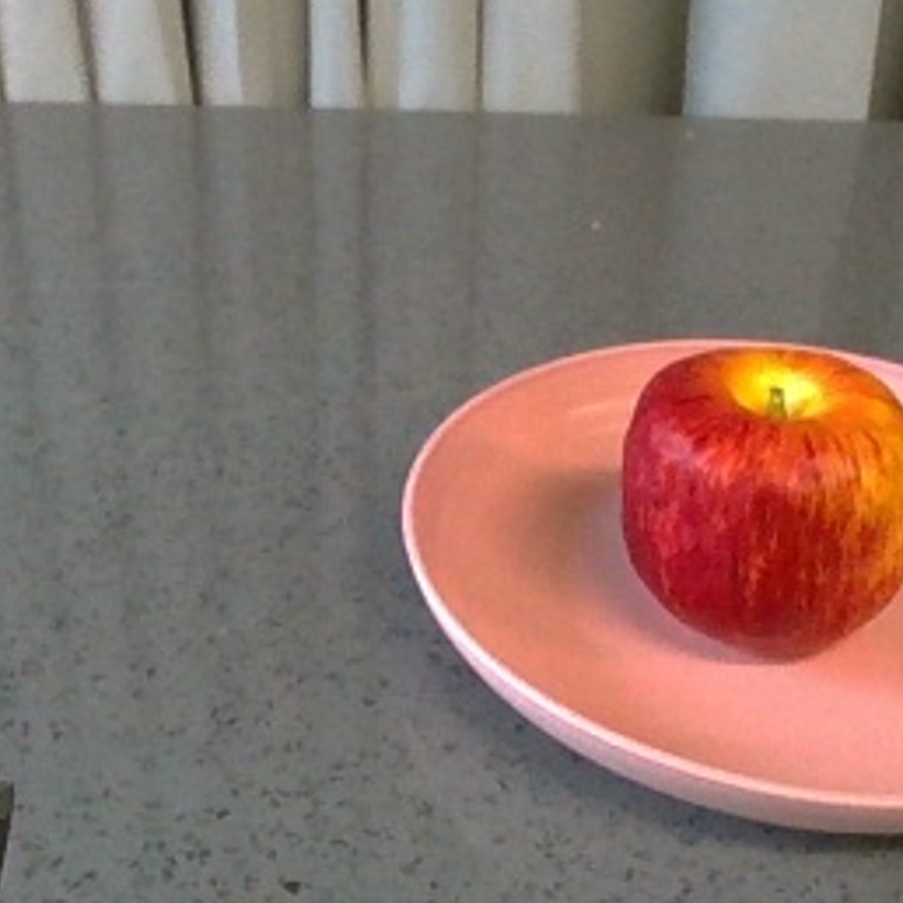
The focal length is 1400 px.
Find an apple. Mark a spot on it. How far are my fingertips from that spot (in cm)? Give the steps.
Where the fingertips would meet: at (548, 714), depth: about 10.2 cm
Apple: at (771, 467), depth: about 30.2 cm
Ahead = object depth - fingertip depth = 30.2 - 10.2 = 20.0 cm
Right of the fingertips: about 6.6 cm
Down from the fingertips: about -1.1 cm
Total distance = sqrt(ahead^2 + right^2 + down^2) = sqrt(20.0^2 + 6.6^2 + (-1.1)^2) = 21.1 cm
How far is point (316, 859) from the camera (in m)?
0.29
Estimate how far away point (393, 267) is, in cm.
55.6
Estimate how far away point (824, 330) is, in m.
0.51
